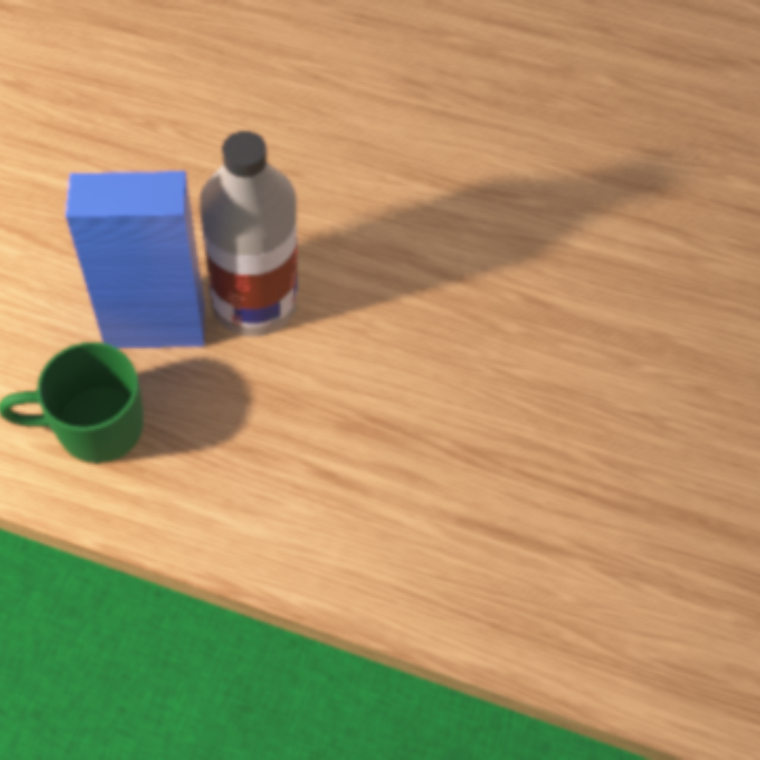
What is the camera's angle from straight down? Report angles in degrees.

29

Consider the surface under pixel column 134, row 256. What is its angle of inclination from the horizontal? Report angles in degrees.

90

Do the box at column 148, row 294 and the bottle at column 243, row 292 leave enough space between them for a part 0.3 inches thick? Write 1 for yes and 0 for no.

0

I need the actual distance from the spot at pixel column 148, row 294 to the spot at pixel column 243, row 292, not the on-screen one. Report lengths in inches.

2.8

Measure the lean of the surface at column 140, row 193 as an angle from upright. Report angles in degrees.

90

